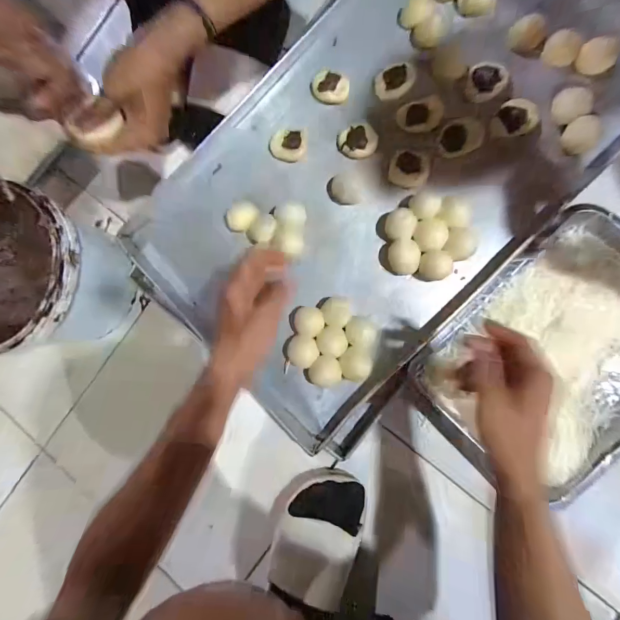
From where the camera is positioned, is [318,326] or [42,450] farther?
[42,450]

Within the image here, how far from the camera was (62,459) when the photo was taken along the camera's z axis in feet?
1.937

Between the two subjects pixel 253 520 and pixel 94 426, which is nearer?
pixel 253 520

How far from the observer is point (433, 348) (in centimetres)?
44.8

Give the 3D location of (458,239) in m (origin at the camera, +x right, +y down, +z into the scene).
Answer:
(0.200, -0.095, 0.446)

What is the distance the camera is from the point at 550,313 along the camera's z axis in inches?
17.07

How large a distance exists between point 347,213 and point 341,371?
229 mm

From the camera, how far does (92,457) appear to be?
64.9cm

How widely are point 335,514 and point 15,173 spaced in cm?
78.3

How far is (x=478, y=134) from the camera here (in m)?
0.459

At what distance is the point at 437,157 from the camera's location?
0.469 meters

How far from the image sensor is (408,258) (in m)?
0.460

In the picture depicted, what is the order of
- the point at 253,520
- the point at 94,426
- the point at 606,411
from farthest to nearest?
1. the point at 94,426
2. the point at 253,520
3. the point at 606,411

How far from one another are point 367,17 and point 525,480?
647mm

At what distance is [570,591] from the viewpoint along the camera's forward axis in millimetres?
267

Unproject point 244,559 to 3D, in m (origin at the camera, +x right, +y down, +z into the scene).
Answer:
(-0.096, 0.368, 0.489)

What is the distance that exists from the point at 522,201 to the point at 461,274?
0.127 metres

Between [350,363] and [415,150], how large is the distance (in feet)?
1.038

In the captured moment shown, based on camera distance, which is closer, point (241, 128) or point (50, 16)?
point (241, 128)

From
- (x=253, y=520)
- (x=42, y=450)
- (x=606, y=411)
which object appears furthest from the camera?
(x=42, y=450)

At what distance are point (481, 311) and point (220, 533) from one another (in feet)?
1.819

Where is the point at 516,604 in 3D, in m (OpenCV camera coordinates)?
(0.177, 0.253, 0.285)

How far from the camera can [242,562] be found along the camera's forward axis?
0.488 meters
